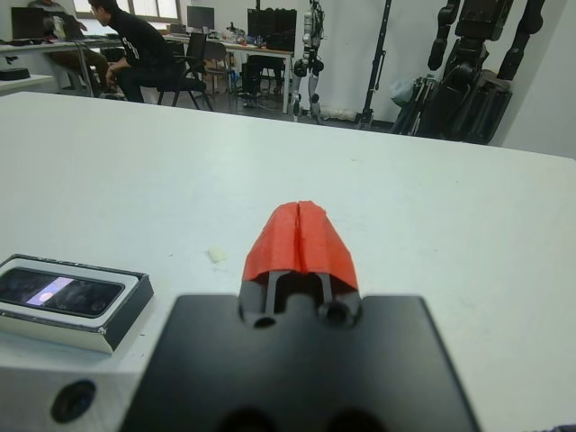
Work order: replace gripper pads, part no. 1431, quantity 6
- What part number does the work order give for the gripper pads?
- The part number for the gripper pads is 1431.
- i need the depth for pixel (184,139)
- About 18.9 inches.
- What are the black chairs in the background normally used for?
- Sitting on
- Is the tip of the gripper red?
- Yes, the gripper's tip is covered in red.
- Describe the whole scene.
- A dark gripper with a red tip reaches over a large white table, with a small rectangular device or box at the left. Behind the table is a workspace with desks, monitors and chairs, where people are sitting. Black and metallic mechanical equipment stands near the wall on the right.
